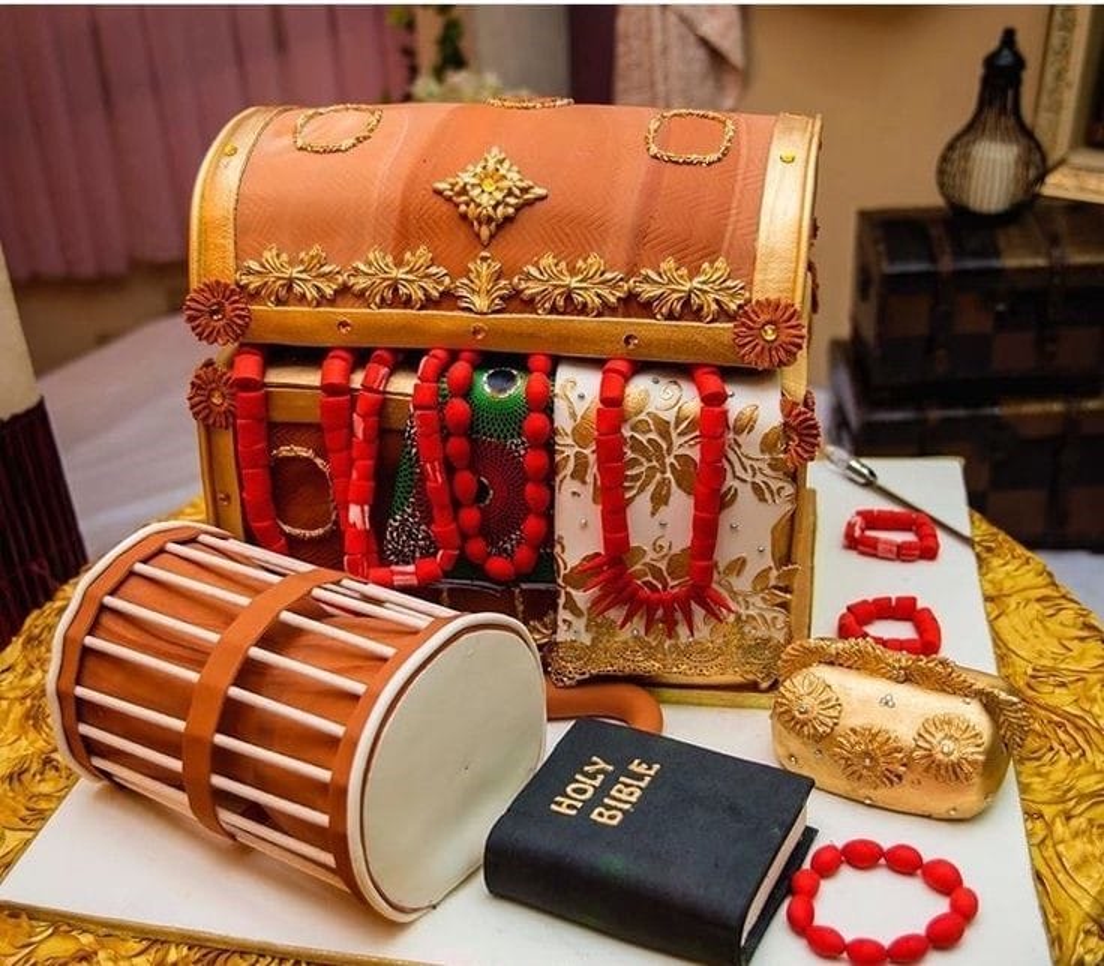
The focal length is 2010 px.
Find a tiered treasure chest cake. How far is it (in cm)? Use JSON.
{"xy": [522, 365], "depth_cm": 106.2}
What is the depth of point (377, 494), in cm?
108.4
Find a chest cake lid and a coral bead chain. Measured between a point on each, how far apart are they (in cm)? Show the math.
Chest cake lid: pixel (515, 230), depth ≈ 105.2 cm
Coral bead chain: pixel (618, 512), depth ≈ 103.6 cm
Difference in the image plane ≈ 15.7 cm
Depth difference = 105.2 − 103.6 = 1.6 cm
Straight-line distance = √(difference in the image plane² + depth difference²) = √(15.7² + 1.6²) = 15.8 cm
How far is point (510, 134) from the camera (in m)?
1.084
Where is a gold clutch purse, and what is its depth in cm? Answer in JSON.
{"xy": [894, 726], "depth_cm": 99.0}
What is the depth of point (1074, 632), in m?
1.144
